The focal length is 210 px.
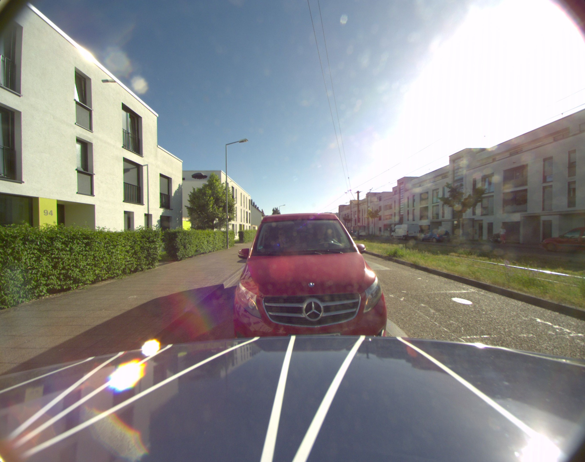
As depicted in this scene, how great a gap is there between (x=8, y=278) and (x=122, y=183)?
28.6 feet

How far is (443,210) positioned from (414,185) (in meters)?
12.9

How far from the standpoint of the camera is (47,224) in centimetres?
746

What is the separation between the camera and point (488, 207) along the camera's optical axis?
26.3m

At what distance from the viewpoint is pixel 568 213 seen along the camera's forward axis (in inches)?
645

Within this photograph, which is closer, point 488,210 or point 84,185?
point 84,185

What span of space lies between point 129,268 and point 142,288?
1650 mm

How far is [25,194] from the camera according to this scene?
22.4 ft

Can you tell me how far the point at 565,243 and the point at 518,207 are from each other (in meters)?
12.7

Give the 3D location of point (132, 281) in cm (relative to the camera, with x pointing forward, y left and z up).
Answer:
(639, 501, -150)

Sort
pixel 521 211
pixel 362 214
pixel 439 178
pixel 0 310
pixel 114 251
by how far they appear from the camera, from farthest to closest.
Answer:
1. pixel 362 214
2. pixel 439 178
3. pixel 521 211
4. pixel 114 251
5. pixel 0 310

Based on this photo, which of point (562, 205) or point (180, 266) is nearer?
point (180, 266)

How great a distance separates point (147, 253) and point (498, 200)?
35373mm

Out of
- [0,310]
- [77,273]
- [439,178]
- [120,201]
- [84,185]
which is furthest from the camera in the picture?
[439,178]

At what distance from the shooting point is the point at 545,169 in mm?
20543

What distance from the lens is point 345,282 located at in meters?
2.41

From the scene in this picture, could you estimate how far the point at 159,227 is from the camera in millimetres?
13676

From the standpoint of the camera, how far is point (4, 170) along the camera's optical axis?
22.0 ft

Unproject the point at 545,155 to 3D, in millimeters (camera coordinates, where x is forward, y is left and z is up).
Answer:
(20518, -25140, 7735)

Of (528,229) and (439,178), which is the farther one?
(439,178)

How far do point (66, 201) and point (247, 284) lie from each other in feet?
33.6

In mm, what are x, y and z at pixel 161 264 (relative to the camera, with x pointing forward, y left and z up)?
(9540, 6154, -1427)

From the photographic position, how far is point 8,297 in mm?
3796
